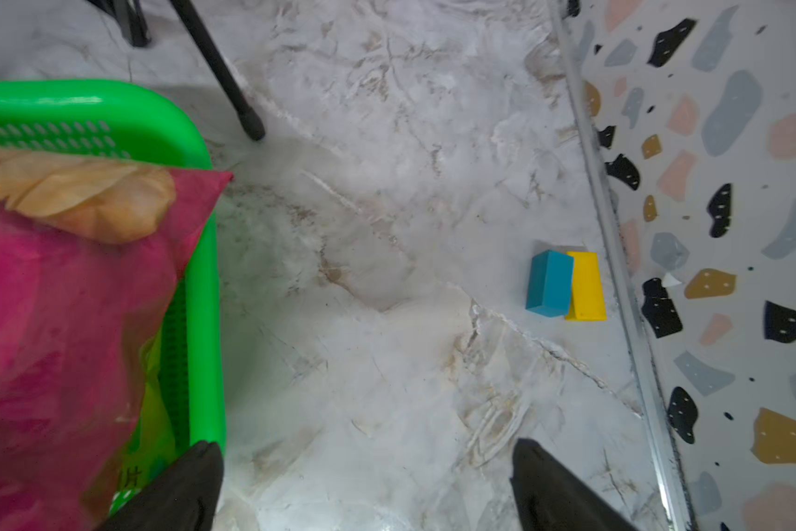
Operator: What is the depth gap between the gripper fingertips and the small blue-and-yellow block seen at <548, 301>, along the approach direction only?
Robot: That'd be 16.9 centimeters.
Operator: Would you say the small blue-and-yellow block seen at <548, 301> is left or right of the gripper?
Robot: Right, that's it.
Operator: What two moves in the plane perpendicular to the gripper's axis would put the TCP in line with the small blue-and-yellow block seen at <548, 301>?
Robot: It's 15.4 centimeters to the right and 4.8 centimeters down in the gripper's frame.
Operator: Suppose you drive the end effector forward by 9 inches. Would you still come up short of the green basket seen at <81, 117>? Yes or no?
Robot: No
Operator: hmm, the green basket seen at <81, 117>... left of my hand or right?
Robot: The answer is left.
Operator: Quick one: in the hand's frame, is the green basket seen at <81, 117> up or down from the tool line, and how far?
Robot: In the gripper's own frame, the vertical correction needed to align with the green basket seen at <81, 117> is 8.4 centimeters up.
